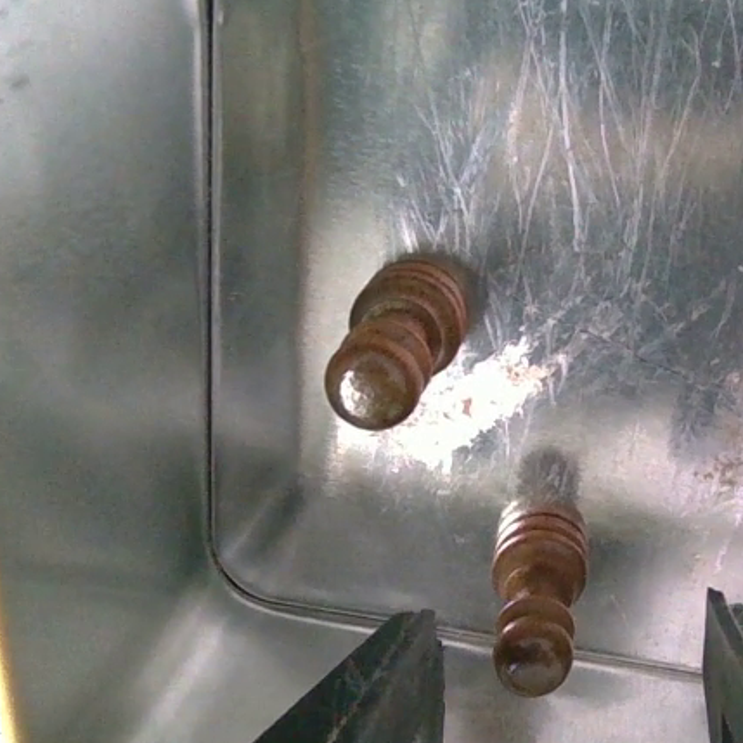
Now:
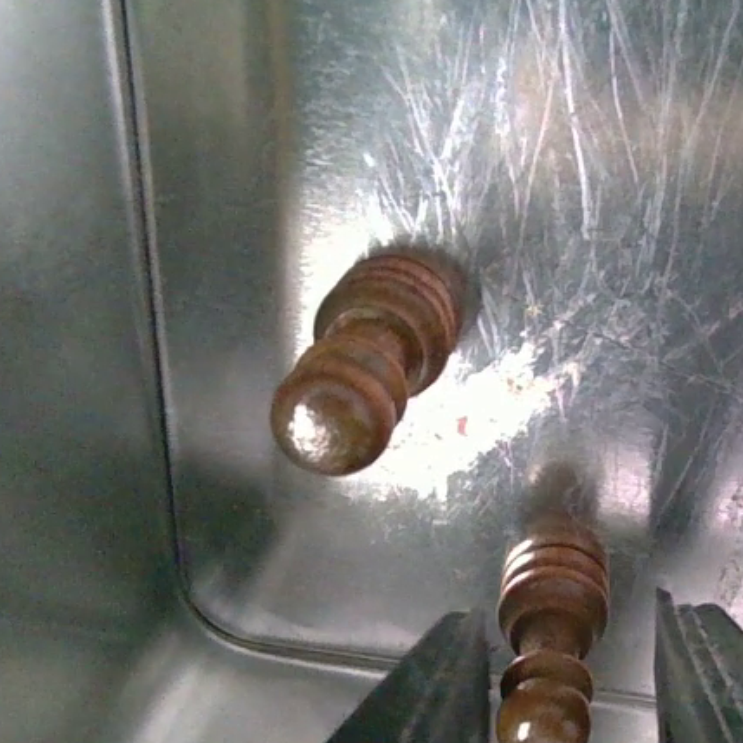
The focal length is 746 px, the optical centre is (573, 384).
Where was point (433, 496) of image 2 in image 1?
[439, 468]
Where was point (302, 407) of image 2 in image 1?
[351, 372]
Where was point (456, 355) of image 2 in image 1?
[465, 345]
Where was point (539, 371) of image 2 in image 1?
[534, 361]
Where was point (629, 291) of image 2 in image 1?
[610, 295]
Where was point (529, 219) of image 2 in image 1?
[530, 233]
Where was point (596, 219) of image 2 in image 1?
[585, 234]
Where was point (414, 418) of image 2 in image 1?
[427, 399]
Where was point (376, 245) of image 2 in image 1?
[403, 251]
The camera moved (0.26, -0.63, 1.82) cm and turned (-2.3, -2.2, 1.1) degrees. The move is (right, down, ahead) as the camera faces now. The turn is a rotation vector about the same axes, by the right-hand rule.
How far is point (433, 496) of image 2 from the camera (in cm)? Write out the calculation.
In image 1: (439, 468)
Lens distortion: small
Corrected for the turn = (439, 468) rotated by (2.3, 2.2, -1.1) degrees = (470, 440)
Disparity in y = 440 − 496 = -56 px
Pixels from centre = 440 − 384 = 56 px
Depth = (focal length × move down − pixels from centre × move ahead) / disparity = (746 × (-0.63) − 56 × 1.82) / (-56) = (-469.98 − 101.92) / (-56) = -571.9 / (-56) = 10.2 cm
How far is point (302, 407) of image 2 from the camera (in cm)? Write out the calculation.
In image 1: (351, 372)
Lens distortion: small
Corrected for the turn = (351, 372) rotated by (2.3, 2.2, -1.1) degrees = (381, 346)
Disparity in x = 381 − 302 = 79 px
Pixels from centre = 381 − 573 = -192 px
Depth = (focal length × move right − pixels from centre × move ahead) / disparity = (746 × 0.26 − (-192) × 1.82) / 79 = (193.96 − (-349.44)) / 79 = 543.4 / 79 = 6.9 cm
